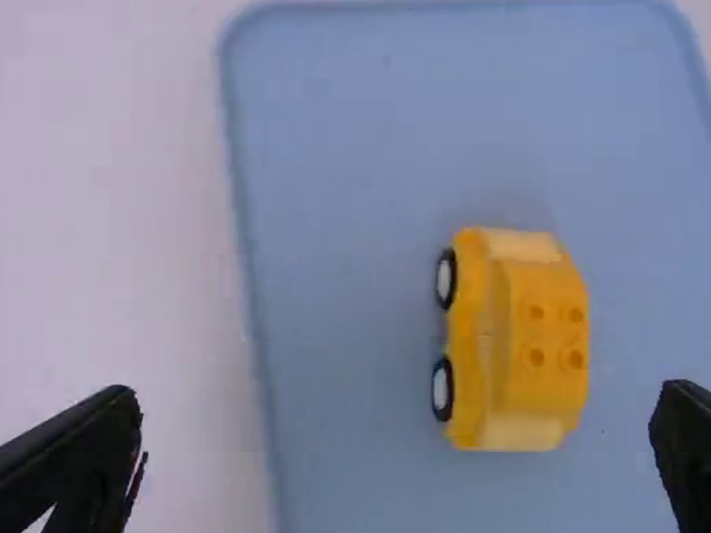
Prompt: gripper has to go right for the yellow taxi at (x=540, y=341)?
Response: Yep.

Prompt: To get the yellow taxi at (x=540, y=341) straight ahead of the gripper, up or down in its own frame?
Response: down

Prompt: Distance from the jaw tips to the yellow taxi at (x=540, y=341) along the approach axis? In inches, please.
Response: 3.5

